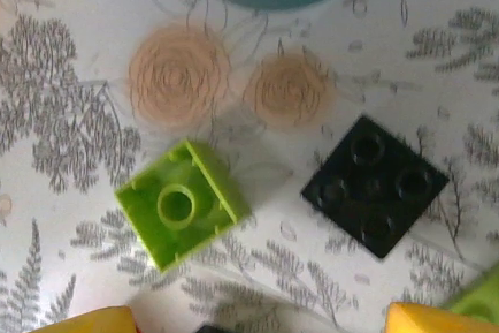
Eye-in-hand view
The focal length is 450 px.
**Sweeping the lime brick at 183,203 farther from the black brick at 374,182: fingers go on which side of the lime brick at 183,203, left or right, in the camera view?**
right

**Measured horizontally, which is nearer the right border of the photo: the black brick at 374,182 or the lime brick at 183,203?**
the black brick

